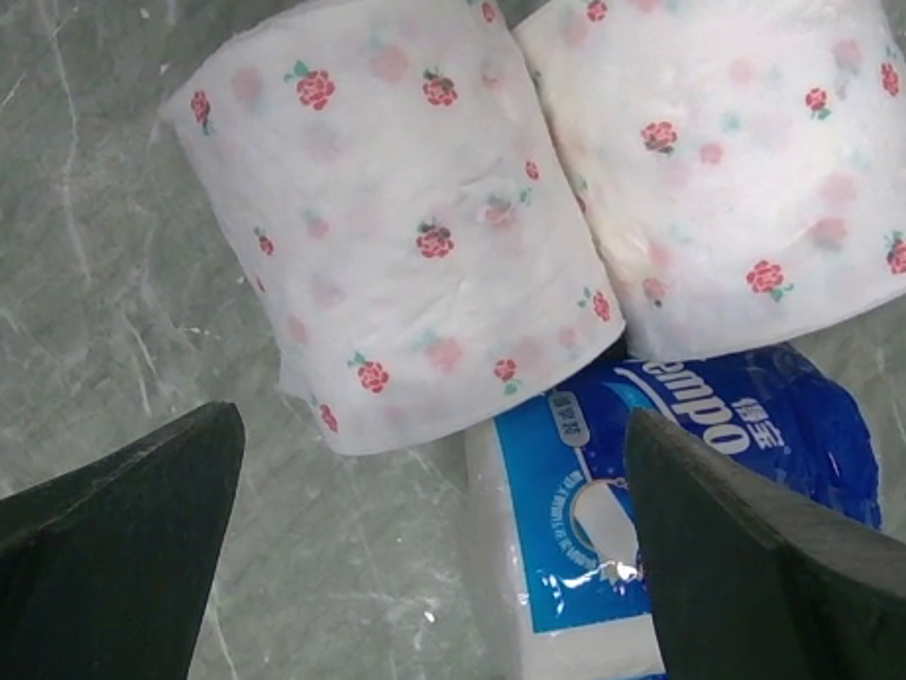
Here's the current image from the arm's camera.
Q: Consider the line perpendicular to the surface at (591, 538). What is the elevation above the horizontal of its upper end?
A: 71 deg.
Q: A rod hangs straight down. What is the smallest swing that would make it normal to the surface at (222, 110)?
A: 36 deg.
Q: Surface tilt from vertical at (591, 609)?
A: 83 deg.
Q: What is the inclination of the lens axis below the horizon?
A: 81 deg.
